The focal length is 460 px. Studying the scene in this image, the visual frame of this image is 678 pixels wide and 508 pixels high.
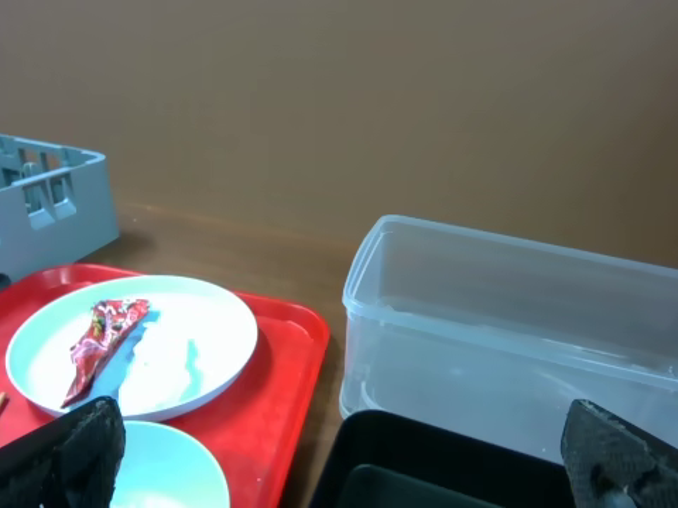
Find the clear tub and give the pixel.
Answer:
(560, 339)

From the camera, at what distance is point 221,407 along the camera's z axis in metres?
0.339

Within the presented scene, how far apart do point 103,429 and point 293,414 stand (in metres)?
0.266

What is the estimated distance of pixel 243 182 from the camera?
0.638 metres

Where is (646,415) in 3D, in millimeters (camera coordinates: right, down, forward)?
(184, 97, 271)

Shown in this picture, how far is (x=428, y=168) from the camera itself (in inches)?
22.75

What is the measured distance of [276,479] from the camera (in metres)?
0.280

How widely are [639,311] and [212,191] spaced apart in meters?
0.533

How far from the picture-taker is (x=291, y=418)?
1.097ft

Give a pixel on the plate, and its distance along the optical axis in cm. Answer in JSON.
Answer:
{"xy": [165, 346], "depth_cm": 38.4}

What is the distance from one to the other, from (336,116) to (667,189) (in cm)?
40.3

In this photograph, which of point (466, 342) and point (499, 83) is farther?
point (499, 83)

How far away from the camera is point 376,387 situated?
1.050 ft

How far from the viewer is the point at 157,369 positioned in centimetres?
35.9

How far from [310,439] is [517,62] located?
0.449 metres

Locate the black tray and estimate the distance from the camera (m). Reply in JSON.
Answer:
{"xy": [461, 466], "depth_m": 0.289}

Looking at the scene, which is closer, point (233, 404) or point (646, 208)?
point (233, 404)

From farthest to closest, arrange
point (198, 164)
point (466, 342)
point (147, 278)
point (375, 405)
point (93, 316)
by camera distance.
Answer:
point (198, 164), point (147, 278), point (93, 316), point (375, 405), point (466, 342)

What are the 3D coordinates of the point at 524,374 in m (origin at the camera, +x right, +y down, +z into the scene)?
(0.114, 0.074, 0.279)

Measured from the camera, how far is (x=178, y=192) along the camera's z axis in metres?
0.666
